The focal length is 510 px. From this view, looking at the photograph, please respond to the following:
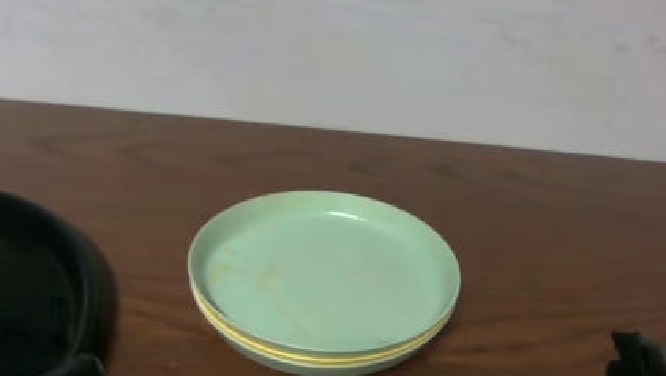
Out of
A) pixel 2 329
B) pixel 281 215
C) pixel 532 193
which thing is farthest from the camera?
pixel 532 193

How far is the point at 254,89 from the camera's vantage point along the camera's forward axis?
0.598m

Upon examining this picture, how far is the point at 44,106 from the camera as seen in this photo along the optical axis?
0.608 m

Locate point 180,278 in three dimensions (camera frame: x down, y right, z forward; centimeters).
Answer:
(6.5, -10.8, 36.6)

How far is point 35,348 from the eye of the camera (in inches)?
11.78

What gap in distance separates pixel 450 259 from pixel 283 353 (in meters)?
0.141

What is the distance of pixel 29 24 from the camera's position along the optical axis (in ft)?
1.917

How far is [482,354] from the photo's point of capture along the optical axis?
32.3 centimetres

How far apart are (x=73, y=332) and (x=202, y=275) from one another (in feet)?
0.272

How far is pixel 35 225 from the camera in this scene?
1.255ft

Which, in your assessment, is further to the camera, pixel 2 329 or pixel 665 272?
pixel 665 272

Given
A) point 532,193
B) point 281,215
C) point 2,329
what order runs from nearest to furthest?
point 2,329
point 281,215
point 532,193

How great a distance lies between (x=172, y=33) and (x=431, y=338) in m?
0.444

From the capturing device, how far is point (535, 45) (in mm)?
551

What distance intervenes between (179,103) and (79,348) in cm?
37.7

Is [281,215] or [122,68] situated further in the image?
[122,68]

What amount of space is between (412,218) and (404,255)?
0.033m

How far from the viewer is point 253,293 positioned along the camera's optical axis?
1.140 feet

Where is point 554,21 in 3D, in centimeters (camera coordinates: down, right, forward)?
(-17.6, 23.4, 53.7)

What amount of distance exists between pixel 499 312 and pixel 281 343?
16.4 centimetres

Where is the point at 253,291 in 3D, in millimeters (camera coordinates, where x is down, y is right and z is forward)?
(70, -54, 349)

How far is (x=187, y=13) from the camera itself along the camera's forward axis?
562 mm

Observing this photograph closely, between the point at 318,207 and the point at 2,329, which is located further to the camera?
the point at 318,207
